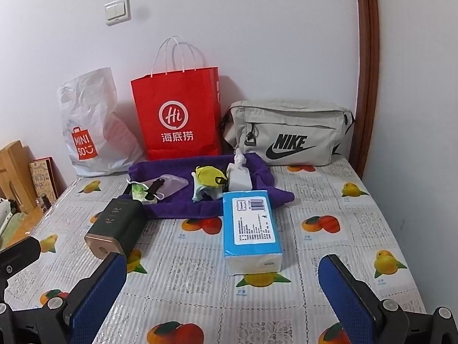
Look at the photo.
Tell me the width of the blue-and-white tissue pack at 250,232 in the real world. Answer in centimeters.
8.8 cm
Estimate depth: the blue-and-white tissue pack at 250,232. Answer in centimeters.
36.2 cm
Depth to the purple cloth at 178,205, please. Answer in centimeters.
46.8 cm
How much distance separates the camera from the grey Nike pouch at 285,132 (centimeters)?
59.1 cm
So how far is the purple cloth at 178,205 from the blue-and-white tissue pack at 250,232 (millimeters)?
177 mm
